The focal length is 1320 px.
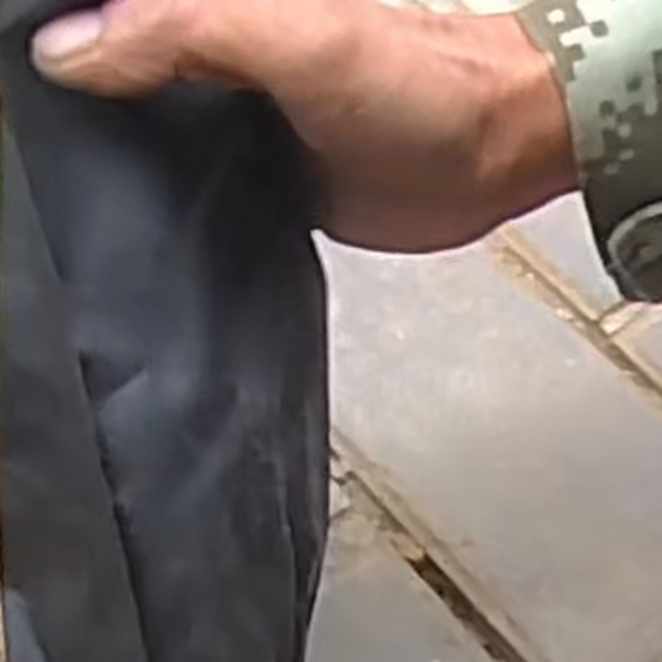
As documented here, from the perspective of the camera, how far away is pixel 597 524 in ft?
1.692

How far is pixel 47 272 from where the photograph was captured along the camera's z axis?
300mm

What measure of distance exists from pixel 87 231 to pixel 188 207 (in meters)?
0.028

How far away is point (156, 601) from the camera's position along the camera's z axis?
1.013 ft

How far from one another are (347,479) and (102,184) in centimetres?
24.1

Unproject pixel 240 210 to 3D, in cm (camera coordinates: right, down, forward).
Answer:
(-2.3, -3.1, 33.6)

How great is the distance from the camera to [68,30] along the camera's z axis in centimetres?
29.8

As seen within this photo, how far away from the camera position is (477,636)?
1.602ft

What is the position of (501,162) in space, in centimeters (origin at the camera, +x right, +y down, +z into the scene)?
(4.3, -4.2, 33.7)

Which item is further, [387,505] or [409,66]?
[387,505]

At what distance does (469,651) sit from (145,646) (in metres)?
0.203

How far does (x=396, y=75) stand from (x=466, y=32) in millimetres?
34

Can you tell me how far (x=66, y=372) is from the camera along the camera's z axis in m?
0.300

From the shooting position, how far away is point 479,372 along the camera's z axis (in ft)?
1.825

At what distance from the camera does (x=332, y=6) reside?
0.308 m

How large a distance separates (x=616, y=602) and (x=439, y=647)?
0.069 metres

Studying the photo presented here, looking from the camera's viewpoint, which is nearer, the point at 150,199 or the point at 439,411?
the point at 150,199

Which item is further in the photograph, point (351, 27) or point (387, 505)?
point (387, 505)

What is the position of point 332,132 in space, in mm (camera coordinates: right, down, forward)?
(0, -47, 316)

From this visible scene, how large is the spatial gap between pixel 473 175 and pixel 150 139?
8.2 cm

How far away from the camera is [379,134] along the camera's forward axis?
31.6cm
